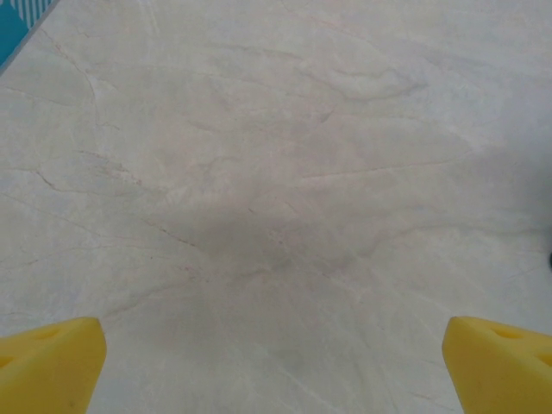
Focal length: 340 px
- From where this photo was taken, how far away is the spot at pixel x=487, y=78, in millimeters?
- 257 millimeters
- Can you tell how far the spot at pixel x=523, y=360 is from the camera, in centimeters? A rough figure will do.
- 7 centimeters
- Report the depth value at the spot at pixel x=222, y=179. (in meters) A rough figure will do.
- 0.22 meters
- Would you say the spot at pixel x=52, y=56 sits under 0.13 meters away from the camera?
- No
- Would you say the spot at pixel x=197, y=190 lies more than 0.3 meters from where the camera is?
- No
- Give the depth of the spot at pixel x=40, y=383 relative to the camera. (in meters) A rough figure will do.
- 0.07 meters
